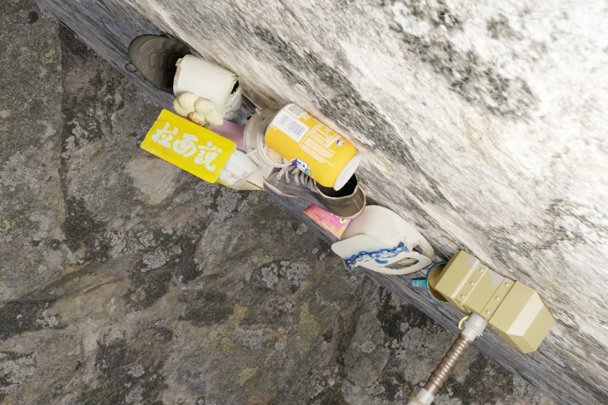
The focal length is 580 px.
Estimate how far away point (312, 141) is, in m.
0.86
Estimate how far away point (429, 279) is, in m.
1.19
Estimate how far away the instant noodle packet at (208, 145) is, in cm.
107.5
